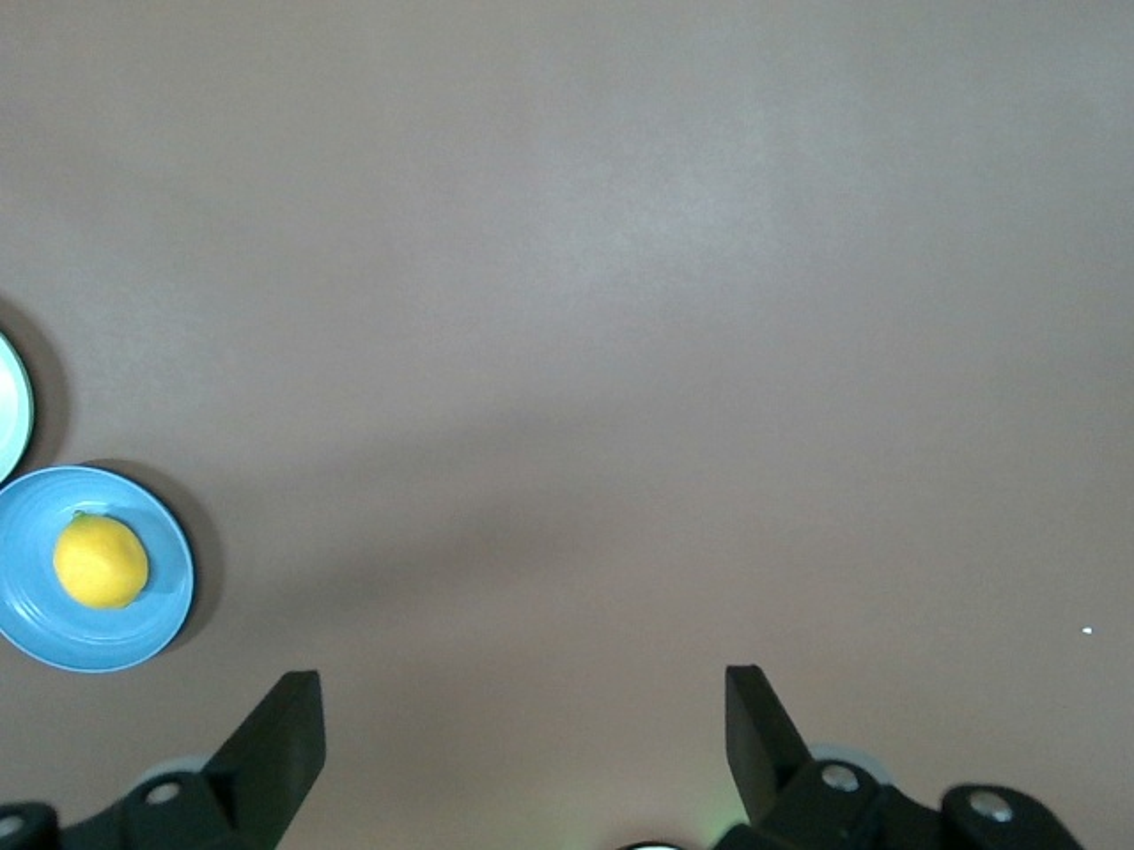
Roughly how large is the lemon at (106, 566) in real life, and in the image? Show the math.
Real size ≈ 8.0 cm
Opposite edges: (61, 533), (139, 591)
Size in the image = sqrt((139 - 61)^2 + (591 - 533)^2) = 97 px
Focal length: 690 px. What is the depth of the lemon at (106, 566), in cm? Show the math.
Distance from the camera = focal length * real size / size in the image = 690 * 8.0 / 97 = 56.9 cm
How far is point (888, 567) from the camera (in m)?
0.649
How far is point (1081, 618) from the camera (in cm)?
66.0
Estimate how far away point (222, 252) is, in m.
0.593
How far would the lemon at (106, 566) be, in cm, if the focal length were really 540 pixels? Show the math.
Distance from the camera = focal length * real size / size in the image = 540 * 8.0 / 97 = 44.5 cm
